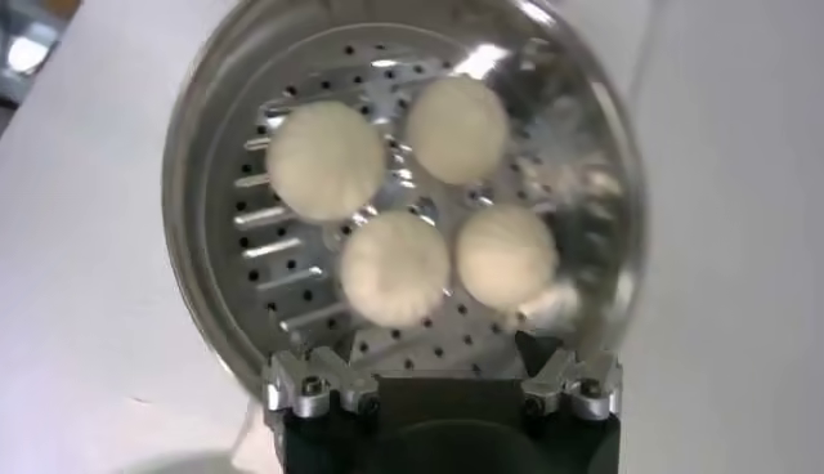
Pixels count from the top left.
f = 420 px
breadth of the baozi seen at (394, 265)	7.0 cm
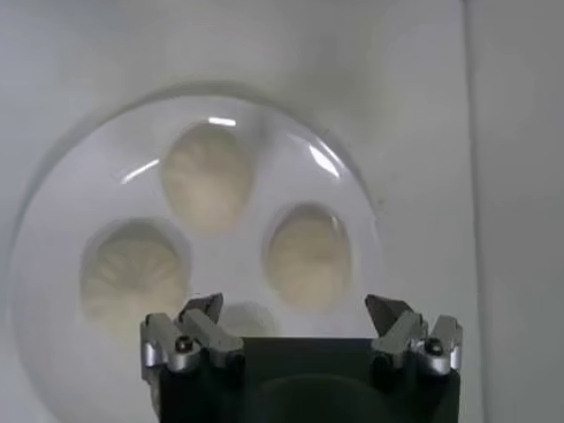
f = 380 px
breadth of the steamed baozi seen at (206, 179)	8.6 cm
